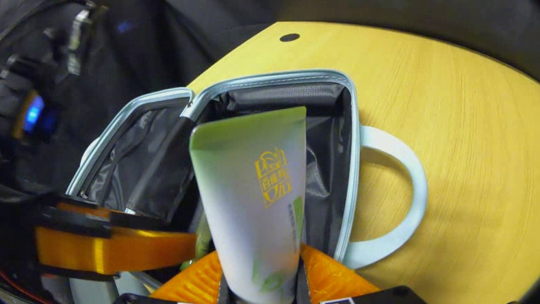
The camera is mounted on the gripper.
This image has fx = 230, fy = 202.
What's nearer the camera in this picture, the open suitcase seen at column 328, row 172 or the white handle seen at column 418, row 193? The white handle
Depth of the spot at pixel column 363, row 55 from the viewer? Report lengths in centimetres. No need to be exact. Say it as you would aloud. Forty-one centimetres
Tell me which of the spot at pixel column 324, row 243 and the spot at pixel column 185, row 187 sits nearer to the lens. The spot at pixel column 324, row 243
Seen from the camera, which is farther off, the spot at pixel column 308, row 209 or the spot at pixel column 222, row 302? The spot at pixel column 308, row 209
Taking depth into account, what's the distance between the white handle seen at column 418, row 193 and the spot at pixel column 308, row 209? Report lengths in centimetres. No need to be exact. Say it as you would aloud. Eleven centimetres
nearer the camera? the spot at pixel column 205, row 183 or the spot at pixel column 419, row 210 The spot at pixel column 205, row 183
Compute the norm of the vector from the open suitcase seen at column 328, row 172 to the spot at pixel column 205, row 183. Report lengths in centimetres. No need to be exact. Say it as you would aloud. Eighteen centimetres
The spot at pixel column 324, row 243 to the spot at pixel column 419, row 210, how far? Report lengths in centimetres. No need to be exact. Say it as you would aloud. Ten centimetres
